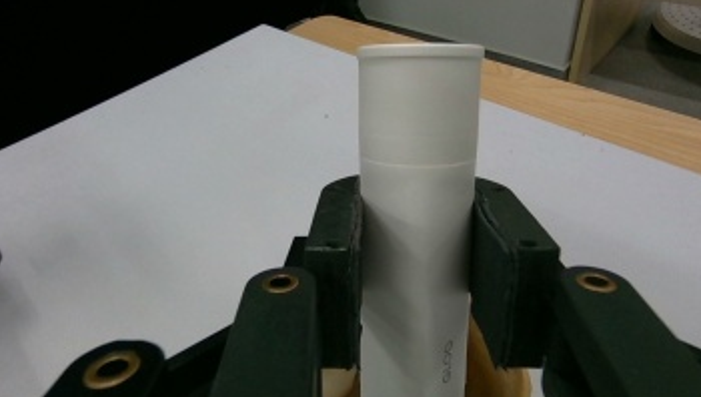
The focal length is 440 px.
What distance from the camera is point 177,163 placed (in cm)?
36.5

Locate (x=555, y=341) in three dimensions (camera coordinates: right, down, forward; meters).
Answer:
(0.034, 0.023, 0.070)

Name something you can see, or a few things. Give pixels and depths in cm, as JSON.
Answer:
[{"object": "white tube", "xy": [419, 205], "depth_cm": 8.5}]

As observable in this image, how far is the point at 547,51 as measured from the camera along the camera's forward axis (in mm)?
1364

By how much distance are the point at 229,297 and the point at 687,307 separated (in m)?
0.248

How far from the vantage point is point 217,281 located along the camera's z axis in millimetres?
272

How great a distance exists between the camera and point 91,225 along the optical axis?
32.7cm

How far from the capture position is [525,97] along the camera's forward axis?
0.393 m

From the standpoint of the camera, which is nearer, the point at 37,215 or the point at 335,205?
the point at 335,205

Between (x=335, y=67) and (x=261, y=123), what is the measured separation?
109mm

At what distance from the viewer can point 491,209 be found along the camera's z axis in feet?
0.281

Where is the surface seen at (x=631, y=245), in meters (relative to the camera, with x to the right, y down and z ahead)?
(0.164, 0.027, 0.244)

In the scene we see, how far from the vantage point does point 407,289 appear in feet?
0.292

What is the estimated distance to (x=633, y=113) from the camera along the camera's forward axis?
1.170 ft

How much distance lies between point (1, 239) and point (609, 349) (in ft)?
1.307

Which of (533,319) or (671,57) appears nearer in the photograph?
(533,319)

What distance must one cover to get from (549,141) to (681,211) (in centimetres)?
9.7

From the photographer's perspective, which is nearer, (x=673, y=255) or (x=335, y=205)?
(x=335, y=205)
